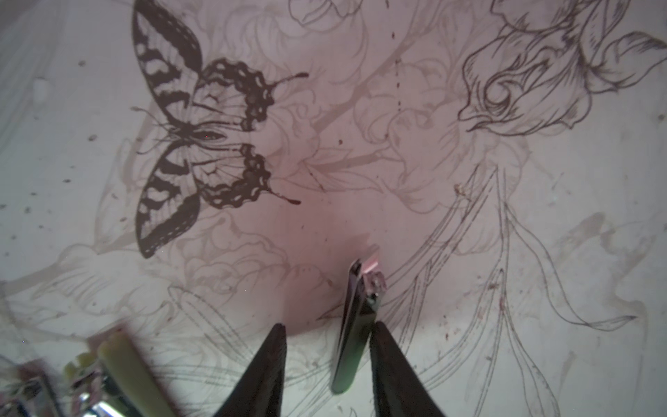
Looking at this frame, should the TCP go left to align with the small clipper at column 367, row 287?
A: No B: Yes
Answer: A
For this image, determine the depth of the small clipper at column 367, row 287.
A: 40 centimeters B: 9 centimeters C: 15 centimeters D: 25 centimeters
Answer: B
